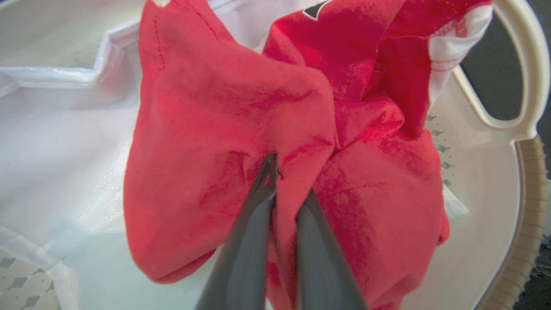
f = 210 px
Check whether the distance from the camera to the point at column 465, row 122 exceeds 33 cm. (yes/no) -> no
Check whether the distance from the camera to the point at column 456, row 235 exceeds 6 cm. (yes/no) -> yes
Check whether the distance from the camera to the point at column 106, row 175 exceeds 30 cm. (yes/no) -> no
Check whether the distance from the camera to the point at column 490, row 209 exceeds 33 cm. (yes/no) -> no
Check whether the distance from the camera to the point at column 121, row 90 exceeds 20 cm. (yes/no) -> no
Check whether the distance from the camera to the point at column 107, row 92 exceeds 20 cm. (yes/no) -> no
